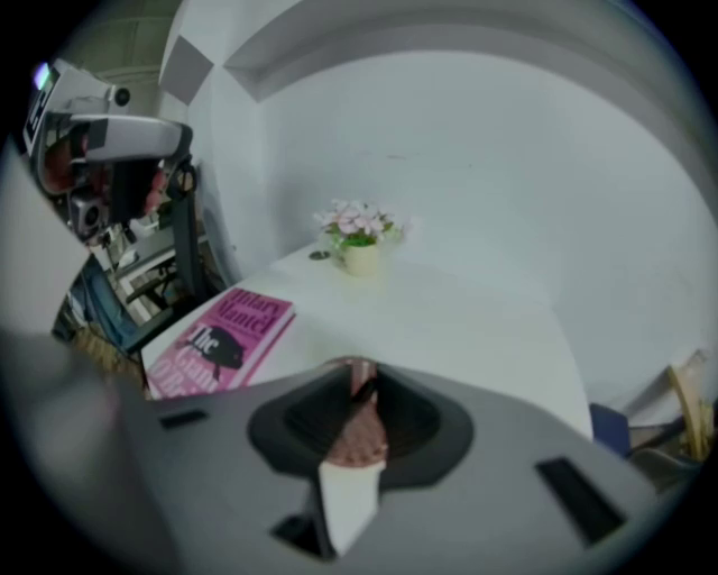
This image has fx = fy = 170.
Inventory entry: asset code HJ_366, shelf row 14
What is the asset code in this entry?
HJ_366
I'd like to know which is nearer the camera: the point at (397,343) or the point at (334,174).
the point at (397,343)
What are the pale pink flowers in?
The pale pink flowers are in a small cream-coloured pot.
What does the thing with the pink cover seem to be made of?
Paper and card
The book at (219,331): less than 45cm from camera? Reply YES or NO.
YES
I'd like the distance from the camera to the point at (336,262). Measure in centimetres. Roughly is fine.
49cm
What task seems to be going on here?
A gripper seems to be held over a white table, perhaps to handle the things on it, but the exact task isn't clear.
